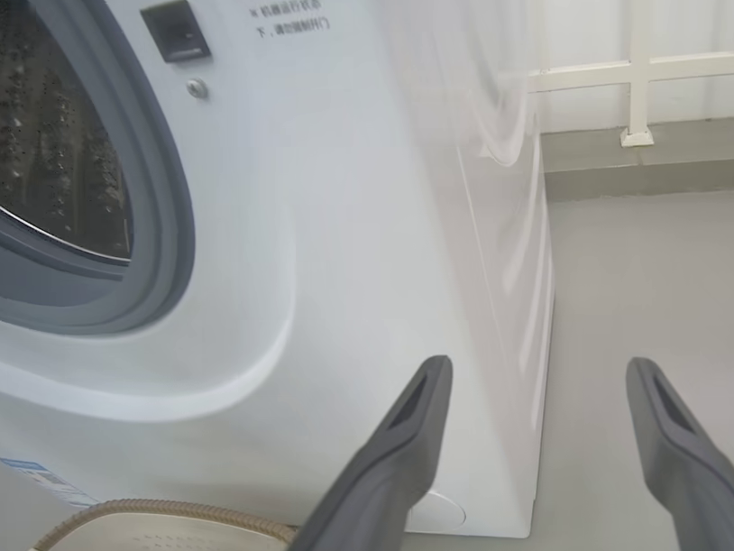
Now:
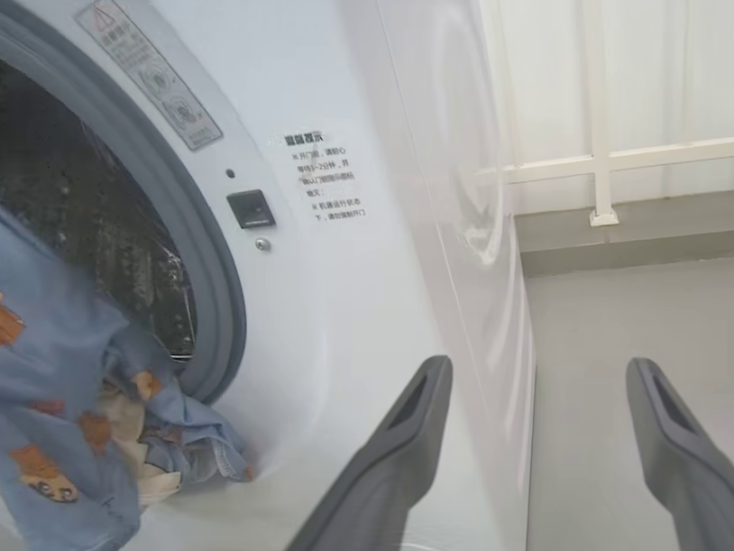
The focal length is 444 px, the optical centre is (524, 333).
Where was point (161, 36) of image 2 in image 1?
out of view
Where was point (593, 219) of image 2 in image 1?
[625, 138]
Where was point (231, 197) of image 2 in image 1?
[147, 12]
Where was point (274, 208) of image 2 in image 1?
[205, 28]
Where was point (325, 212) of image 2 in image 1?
[269, 22]
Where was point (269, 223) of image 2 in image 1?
[201, 53]
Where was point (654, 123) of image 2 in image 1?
[703, 25]
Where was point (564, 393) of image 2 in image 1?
[583, 329]
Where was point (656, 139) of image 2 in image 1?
[703, 45]
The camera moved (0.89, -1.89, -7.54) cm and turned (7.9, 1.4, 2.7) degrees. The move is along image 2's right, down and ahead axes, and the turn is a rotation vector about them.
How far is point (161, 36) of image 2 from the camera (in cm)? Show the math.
Match in image 1: out of view, so can't triangulate
Depth by eye ≈ 21.5 cm
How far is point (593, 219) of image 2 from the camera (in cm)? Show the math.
Match in image 1: (625, 138)
Lens distortion: small
Corrected for the turn = (625, 138) rotated by (-7.9, -1.4, -2.7) degrees = (602, 204)
Shift in y = 204 - 219 = -15 px
Pixels from centre = 204 - 333 = -129 px
Depth = (focal length · move down - pixels from centre · move ahead) / shift = (444 · (-1.89) - (-129) · (-7.54)) / (-15) = (-839.16 - 972.66) / (-15) = -1811.82 / (-15) = 120.8 cm
